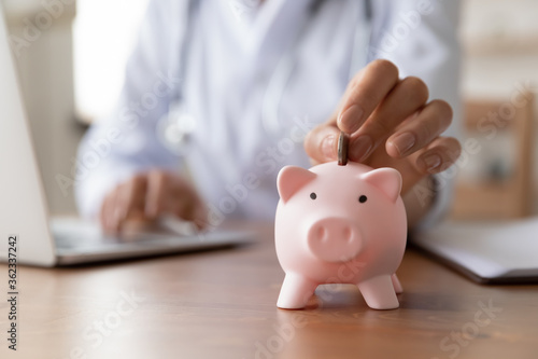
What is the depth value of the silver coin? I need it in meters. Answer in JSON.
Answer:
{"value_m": 0.459}
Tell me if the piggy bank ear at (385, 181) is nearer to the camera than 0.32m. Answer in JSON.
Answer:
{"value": false}
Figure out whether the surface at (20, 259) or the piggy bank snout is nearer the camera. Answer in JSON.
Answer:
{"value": "piggy bank snout"}
